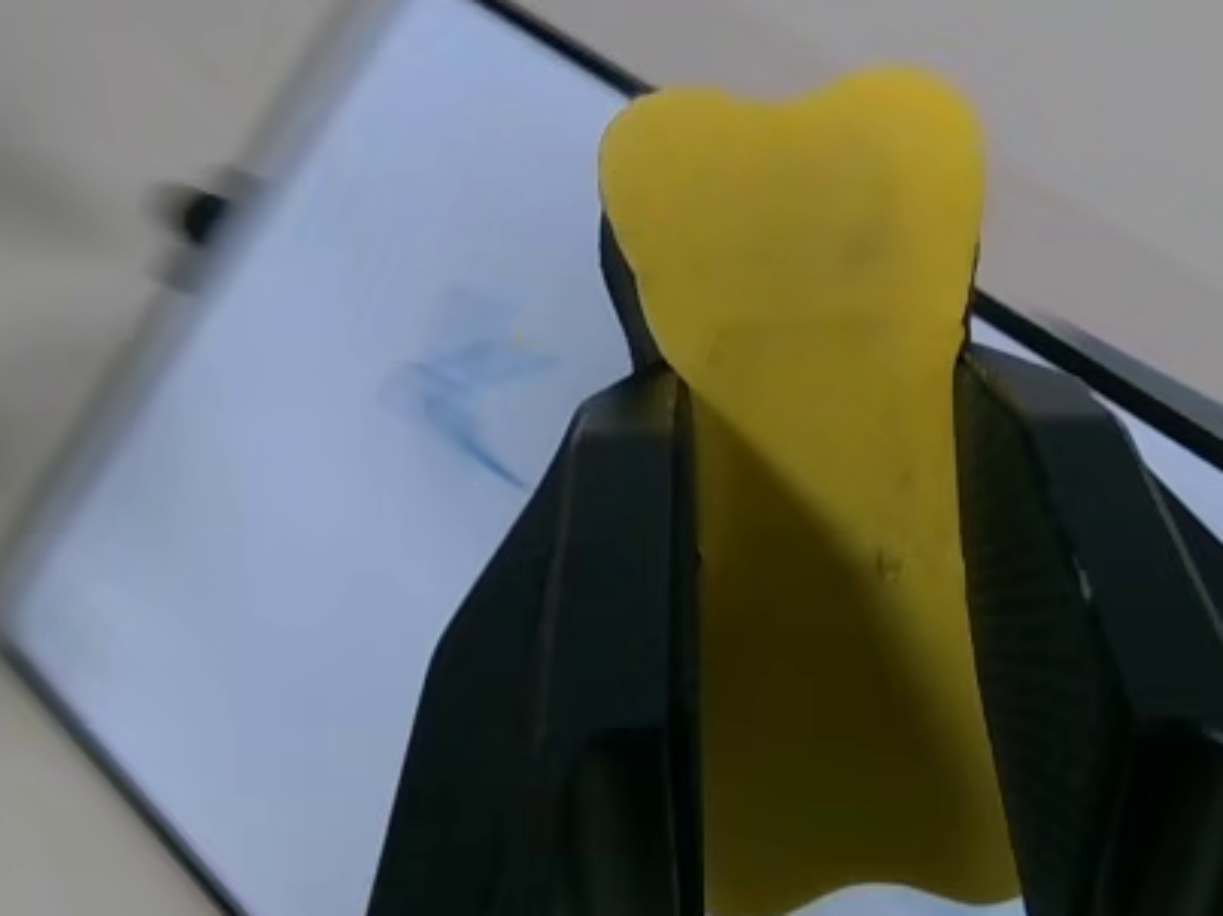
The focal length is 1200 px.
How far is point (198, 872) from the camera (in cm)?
26.9
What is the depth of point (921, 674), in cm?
9.4
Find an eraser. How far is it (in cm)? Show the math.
Location: (814, 447)
Edge pixels: (787, 102), (847, 882)
Size in pixels = sqrt((847 - 787)^2 + (882 - 102)^2) = 782 px
Actual size ≈ 6.4 cm
Depth = focal length * actual size / size in pixels = 1200 * 6.4 / 782 = 9.8 cm
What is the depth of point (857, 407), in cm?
9.5
